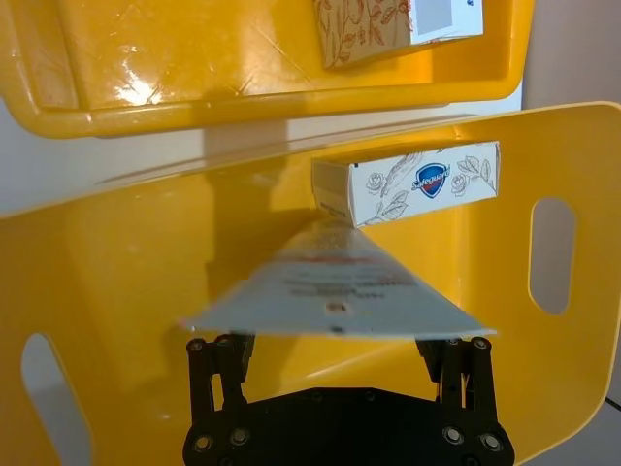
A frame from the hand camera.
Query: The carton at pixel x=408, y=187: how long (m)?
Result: roughly 0.109 metres
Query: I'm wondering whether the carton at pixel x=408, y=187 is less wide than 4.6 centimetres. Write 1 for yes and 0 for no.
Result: 1
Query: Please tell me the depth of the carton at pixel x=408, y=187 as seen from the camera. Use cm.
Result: roughly 20.2 centimetres
